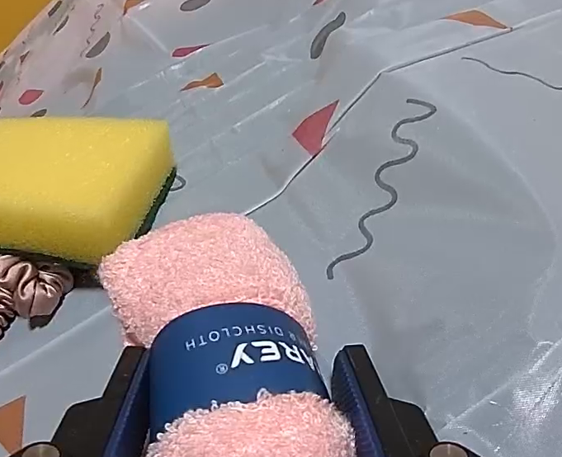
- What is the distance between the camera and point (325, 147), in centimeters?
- Point (325, 147) sits about 19.6 cm away.
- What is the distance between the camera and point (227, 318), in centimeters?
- Point (227, 318) sits about 10.9 cm away.
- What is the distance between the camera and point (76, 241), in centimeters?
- Point (76, 241) sits about 17.6 cm away.
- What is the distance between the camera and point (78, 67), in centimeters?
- Point (78, 67) sits about 42.2 cm away.
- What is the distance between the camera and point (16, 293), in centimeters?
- Point (16, 293) sits about 18.1 cm away.
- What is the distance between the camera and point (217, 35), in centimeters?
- Point (217, 35) sits about 33.8 cm away.
